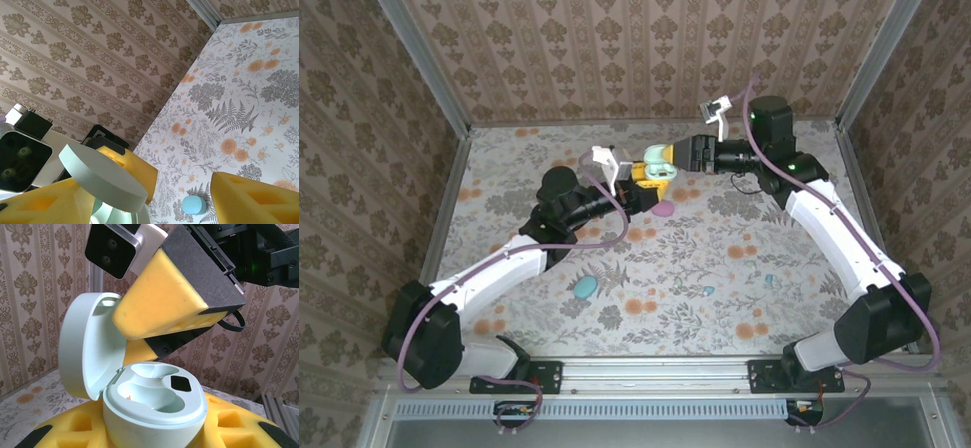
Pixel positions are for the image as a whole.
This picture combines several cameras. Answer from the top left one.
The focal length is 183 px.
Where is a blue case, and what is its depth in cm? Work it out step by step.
Location: (193, 204)
Endpoints: (181, 204), (206, 206)
Apparent size = √((206 - 181)² + (206 - 204)²) = 25 px
True size ≈ 6.0 cm
Distance from the camera = focal length · true size / apparent size = 183 · 6.0 / 25 = 43.9 cm
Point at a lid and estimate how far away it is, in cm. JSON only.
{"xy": [103, 179], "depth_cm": 7.0}
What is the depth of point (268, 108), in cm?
42.0
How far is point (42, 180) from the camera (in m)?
0.163
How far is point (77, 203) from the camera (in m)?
0.074
